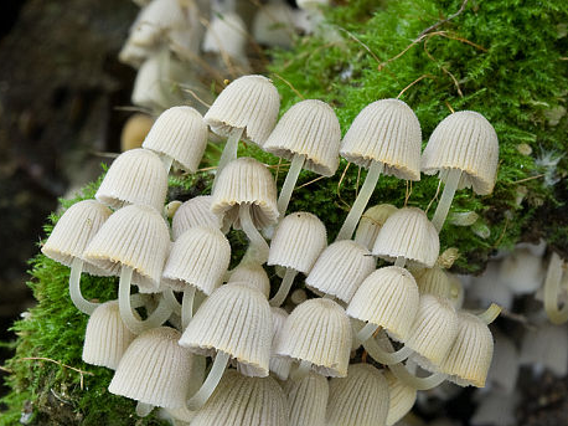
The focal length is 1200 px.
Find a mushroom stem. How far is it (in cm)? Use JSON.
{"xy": [361, 201], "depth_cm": 15.0}
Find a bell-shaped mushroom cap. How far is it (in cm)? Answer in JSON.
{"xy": [244, 422], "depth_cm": 13.8}
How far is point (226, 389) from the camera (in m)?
0.141
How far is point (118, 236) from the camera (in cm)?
13.6
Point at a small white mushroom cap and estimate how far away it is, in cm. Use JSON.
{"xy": [386, 139], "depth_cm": 14.3}
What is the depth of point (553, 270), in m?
0.186
